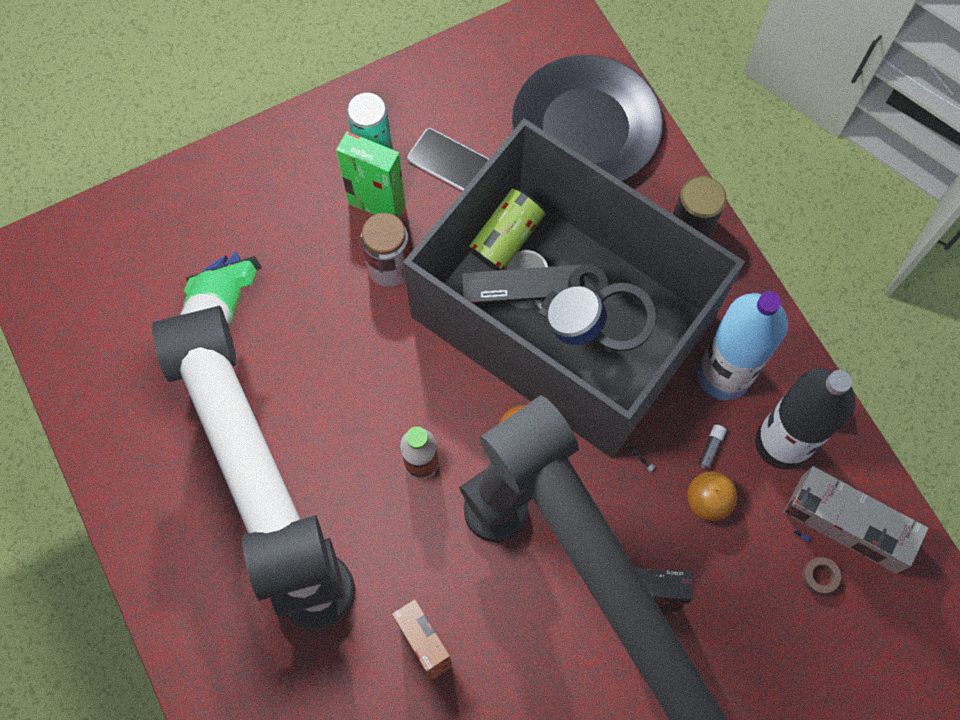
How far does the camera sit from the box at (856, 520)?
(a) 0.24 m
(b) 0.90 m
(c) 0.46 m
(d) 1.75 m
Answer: d
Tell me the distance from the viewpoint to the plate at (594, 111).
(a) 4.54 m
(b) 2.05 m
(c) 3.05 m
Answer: b
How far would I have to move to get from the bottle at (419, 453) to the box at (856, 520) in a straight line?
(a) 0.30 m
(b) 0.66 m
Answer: b
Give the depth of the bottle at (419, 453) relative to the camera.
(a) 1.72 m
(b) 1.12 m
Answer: a
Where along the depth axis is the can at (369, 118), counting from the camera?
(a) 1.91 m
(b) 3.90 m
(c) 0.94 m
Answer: a
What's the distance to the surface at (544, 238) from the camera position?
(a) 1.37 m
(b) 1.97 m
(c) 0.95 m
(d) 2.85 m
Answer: b
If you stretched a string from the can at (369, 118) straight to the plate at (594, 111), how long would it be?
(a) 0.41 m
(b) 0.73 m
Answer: a
